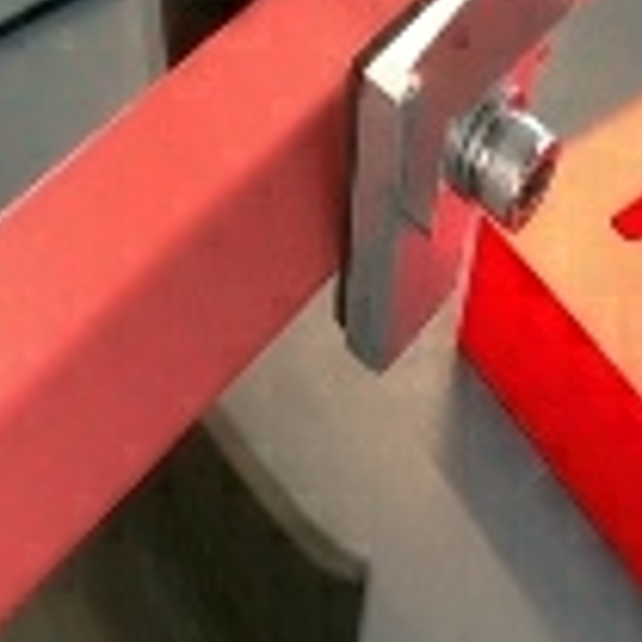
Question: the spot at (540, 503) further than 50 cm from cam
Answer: no

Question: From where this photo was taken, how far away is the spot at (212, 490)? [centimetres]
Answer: approximately 27 cm

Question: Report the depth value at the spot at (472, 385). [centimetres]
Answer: approximately 34 cm

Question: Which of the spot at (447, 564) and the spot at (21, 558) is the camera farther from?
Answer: the spot at (447, 564)

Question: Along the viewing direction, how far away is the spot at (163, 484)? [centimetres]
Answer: approximately 30 cm

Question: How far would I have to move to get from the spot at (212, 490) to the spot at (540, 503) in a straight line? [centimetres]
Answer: approximately 11 cm

